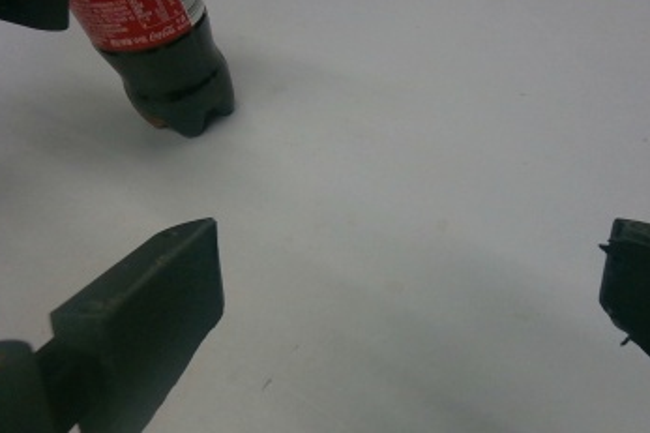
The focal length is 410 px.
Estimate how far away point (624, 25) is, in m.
0.30
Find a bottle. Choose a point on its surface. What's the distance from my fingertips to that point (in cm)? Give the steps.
Where the fingertips would meet: pixel (404, 231), depth ≈ 11.2 cm
Bottle: pixel (145, 21), depth ≈ 19.5 cm
Forward = object depth - fingertip depth = 19.5 - 11.2 = 8.3 cm
Right of the fingertips ≈ -11.9 cm
Down from the fingertips ≈ -9.6 cm
Total distance = √(forward² + right² + down²) = √(8.3² + (-11.9)² + (-9.6)²) = 17.4 cm
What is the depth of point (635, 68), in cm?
27.0
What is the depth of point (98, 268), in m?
0.21
